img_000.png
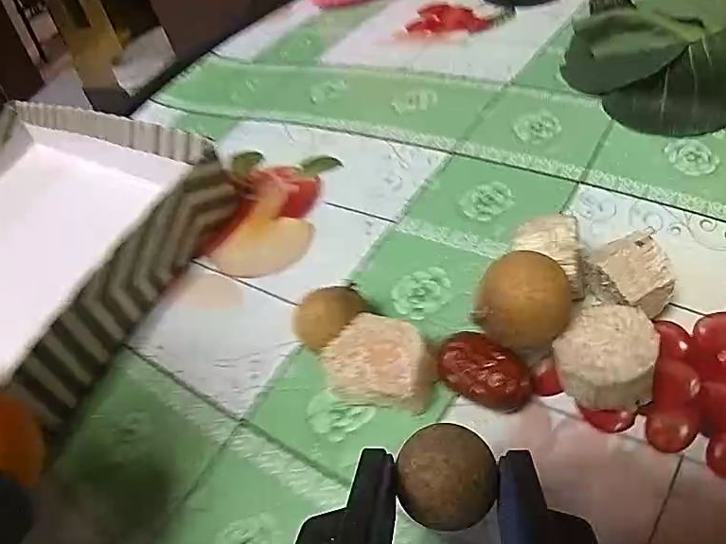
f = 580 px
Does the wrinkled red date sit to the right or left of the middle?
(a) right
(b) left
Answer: a
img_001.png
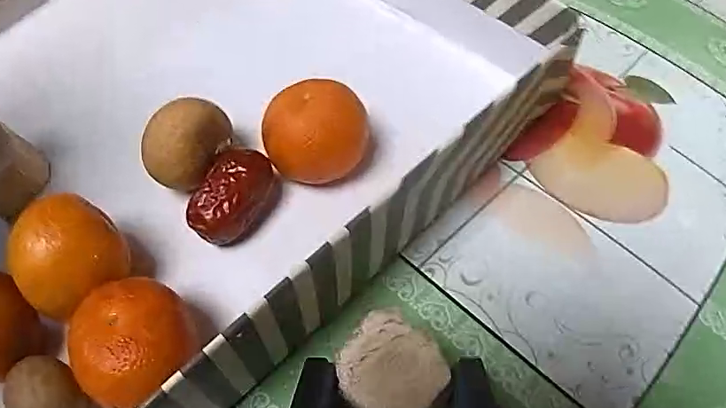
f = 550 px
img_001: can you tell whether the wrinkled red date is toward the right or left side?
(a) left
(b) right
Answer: a
